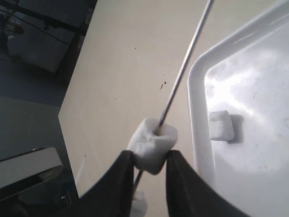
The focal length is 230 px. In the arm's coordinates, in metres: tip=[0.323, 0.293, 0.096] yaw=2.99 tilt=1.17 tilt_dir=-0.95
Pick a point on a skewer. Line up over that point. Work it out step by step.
Skewer: at (188, 57)
Where the gripper would land: (270, 177)
Gap right in the picture ≈ -0.078 m
Gap up in the picture ≈ 0.141 m
Picture right, in the arm's axes = (cos(yaw), sin(yaw)) = (cos(2.99), sin(2.99)) = (-0.989, 0.151)
Picture up, in the arm's axes = (-sin(yaw), cos(yaw)) = (-0.151, -0.989)
Move = gap right × picture right + gap up × picture up = -0.078 × (-0.989, 0.151) + 0.141 × (-0.151, -0.989) = (0.056, -0.151) m
Goal = tip + move = (0.323, 0.293) + (0.056, -0.151) = (0.379, 0.142) m
Distance to move = √(0.056² + (-0.151)²) = 0.161 m
Lined up already (within 0.02 m)? 0.161 ≥ 0.02, so no
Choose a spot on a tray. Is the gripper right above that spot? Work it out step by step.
Tray: at (196, 95)
Where the gripper would land: (270, 177)
Gap right in the picture ≈ -0.067 m
Gap up in the picture ≈ 0.086 m
Picture right, in the arm's axes = (cos(yaw), sin(yaw)) = (cos(2.99), sin(2.99)) = (-0.989, 0.151)
Picture up, in the arm's axes = (-sin(yaw), cos(yaw)) = (-0.151, -0.989)
Move = gap right × picture right + gap up × picture up = -0.067 × (-0.989, 0.151) + 0.086 × (-0.151, -0.989) = (0.053, -0.095) m
Goal = tip + move = (0.323, 0.293) + (0.053, -0.095) = (0.376, 0.198) m
Distance to move = √(0.053² + (-0.095)²) = 0.109 m
Lined up (within 0.02 m)? 0.109 ≥ 0.02, so no
